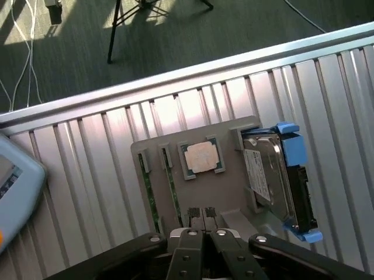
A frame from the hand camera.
**Question:** depth of the chip at <172, 190>
(in cm) Return JSON.
**Answer:** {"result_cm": 33.9}

**Question:** Depth to the surface at <323, 174>, please. (in cm) Return JSON.
**Answer:** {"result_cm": 37.6}

**Question:** Does the surface at <9, 42> fall at a range of less than 300 cm from the camera? Return JSON.
**Answer:** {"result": true}

**Question:** The surface at <261, 11>: less than 200 cm from camera? Return JSON.
**Answer:** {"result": true}

**Question:** In this photo, does the surface at <337, 11> lie less than 90 cm from the point the shot was taken from? Return JSON.
**Answer:** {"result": false}

